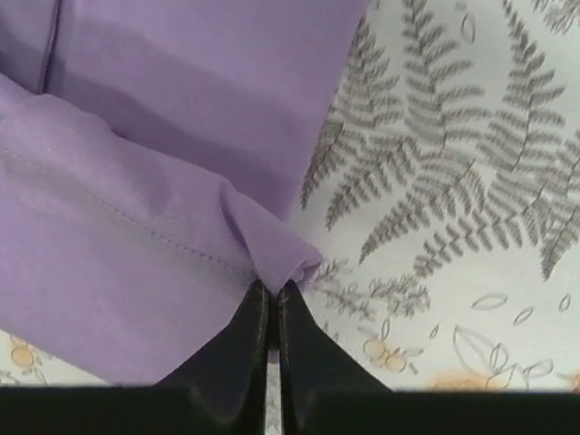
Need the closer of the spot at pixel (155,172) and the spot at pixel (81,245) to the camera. spot at pixel (155,172)
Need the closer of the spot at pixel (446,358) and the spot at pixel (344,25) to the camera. spot at pixel (344,25)
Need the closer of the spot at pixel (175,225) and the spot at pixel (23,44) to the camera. spot at pixel (175,225)
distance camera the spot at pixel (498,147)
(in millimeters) 188
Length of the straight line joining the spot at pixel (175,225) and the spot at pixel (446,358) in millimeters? 128
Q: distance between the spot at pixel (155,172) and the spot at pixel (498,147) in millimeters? 115
